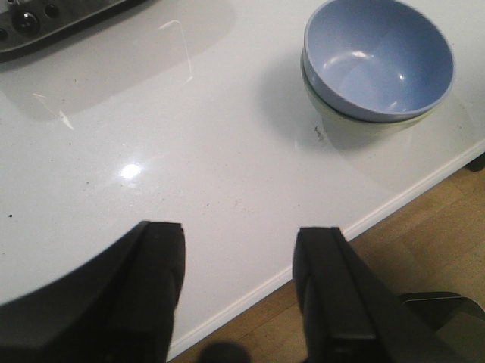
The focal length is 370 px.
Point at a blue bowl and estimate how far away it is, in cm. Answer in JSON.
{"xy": [377, 60], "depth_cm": 38.0}
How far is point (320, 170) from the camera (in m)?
0.357
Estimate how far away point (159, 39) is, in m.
0.442
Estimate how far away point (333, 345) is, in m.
0.073
